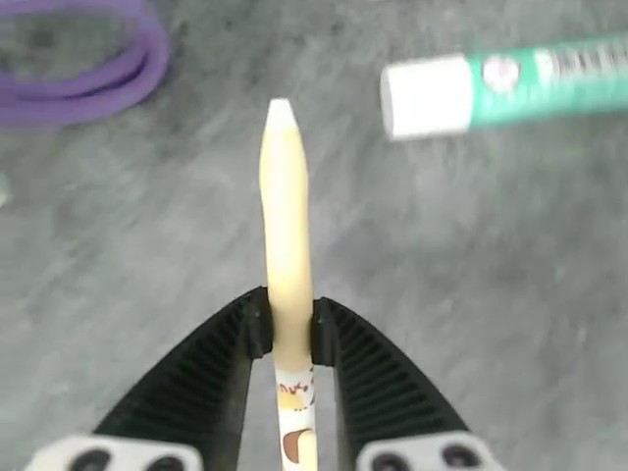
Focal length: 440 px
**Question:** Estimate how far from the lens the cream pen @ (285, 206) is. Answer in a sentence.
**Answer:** It's roughly 11.3 centimetres from the lens.

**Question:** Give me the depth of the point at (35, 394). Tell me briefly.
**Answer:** 17.9 centimetres from the camera.

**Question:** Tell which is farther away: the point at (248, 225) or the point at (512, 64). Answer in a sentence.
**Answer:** The point at (248, 225) is further.

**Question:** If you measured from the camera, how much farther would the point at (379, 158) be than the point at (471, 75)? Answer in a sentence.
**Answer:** The point at (379, 158) is farther by 2.3 centimetres.

